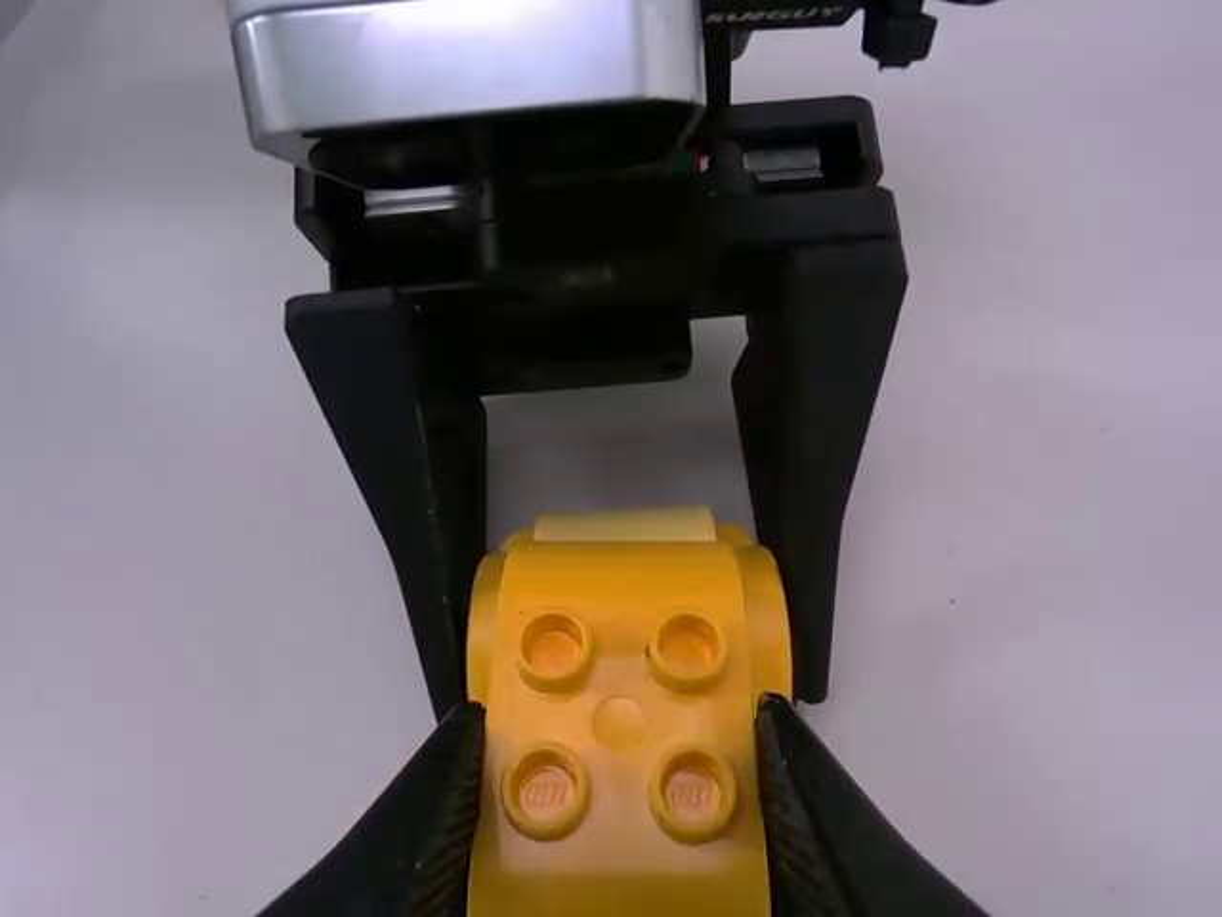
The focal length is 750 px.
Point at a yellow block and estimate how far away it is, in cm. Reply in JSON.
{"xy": [625, 650], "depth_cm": 9.2}
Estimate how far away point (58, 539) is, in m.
0.18
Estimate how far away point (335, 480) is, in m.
0.18
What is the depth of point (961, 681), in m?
0.15
